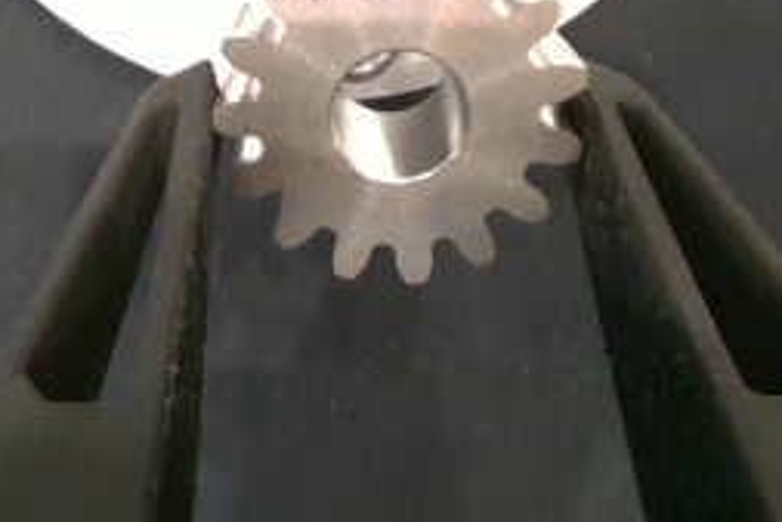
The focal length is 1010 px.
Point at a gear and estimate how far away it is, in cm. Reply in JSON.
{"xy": [415, 106], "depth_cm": 11.6}
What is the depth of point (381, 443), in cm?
19.0
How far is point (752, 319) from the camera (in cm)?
8.8
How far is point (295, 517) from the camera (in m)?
0.195
